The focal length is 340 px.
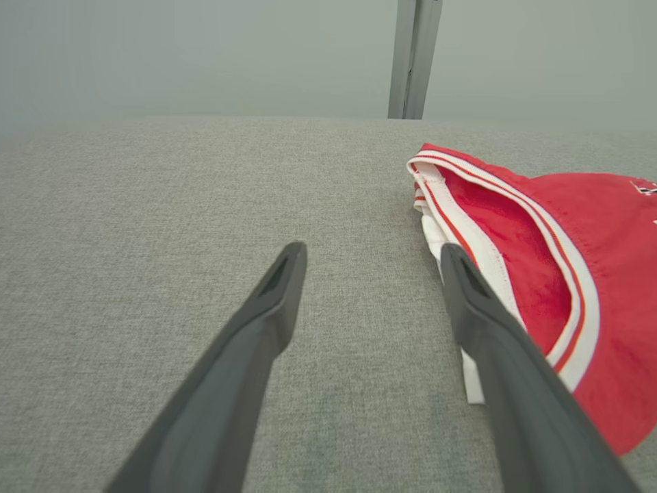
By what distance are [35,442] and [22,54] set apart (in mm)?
728

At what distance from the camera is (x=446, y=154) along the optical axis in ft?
0.69

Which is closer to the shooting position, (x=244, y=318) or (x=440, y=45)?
(x=244, y=318)

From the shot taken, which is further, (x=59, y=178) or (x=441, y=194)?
(x=59, y=178)

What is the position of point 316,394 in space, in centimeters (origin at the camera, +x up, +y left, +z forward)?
(-6.7, 0.5, 15.3)

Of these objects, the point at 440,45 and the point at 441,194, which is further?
the point at 440,45

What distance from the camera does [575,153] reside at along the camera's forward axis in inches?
12.10

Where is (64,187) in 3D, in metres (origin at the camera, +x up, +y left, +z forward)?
(0.046, 0.205, 0.273)

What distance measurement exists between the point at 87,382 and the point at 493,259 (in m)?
0.21

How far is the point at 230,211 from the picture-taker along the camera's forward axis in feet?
0.80

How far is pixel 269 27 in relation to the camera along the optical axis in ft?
1.85

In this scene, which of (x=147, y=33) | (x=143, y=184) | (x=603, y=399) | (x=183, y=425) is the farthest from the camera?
(x=147, y=33)

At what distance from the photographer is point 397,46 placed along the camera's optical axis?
1.919 ft

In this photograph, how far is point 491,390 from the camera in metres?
0.07

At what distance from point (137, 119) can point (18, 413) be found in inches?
13.00

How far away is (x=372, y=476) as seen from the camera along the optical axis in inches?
5.19

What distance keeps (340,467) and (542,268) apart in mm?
139

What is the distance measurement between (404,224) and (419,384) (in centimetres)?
11.1

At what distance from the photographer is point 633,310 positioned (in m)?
0.15

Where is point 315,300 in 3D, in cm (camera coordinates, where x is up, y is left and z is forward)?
(-3.0, 0.6, 18.7)

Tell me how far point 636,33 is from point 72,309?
0.94m

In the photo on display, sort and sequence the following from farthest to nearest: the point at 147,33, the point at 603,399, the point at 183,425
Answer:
1. the point at 147,33
2. the point at 603,399
3. the point at 183,425

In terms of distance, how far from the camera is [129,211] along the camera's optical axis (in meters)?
0.25
